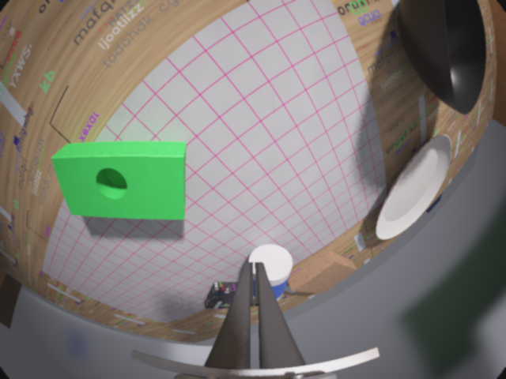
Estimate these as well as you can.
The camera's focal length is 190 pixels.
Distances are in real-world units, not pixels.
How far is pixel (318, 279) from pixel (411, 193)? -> 9 inches
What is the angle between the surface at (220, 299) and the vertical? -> 90 degrees
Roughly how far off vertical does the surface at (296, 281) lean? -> 0 degrees
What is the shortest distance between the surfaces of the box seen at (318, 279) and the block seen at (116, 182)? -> 9 inches
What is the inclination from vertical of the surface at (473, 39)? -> 9 degrees
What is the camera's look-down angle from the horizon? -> 51 degrees
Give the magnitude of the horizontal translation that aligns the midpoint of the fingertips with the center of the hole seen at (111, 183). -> 4 inches
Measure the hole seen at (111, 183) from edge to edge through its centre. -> 1 inch
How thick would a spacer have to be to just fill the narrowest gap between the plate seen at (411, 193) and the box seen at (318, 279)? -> 3 inches
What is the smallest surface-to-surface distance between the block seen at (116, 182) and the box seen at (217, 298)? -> 6 inches
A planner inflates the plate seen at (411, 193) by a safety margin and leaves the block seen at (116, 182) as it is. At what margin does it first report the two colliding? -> 9 inches
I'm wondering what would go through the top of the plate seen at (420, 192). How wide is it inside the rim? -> 8 inches
